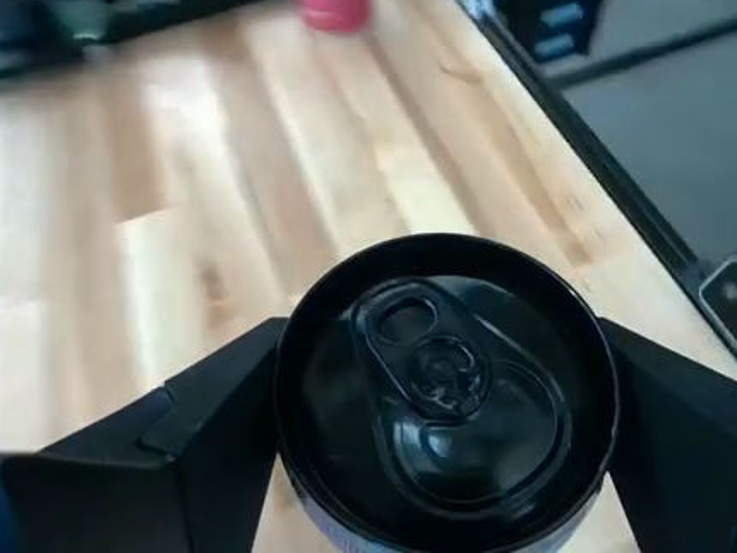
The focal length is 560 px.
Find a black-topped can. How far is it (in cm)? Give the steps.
Location: (446, 398)
Edges: (275, 392), (616, 392)
Size in pixels = 616 − 275 = 341 px
Actual size ≈ 5.5 cm
Distance = focal length × actual size ÷ size in pixels = 560 × 5.5 ÷ 341 = 9.0 cm
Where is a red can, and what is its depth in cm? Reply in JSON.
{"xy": [343, 4], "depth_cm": 44.8}
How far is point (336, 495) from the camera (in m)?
0.082
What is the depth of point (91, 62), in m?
0.483
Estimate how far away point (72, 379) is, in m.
0.324
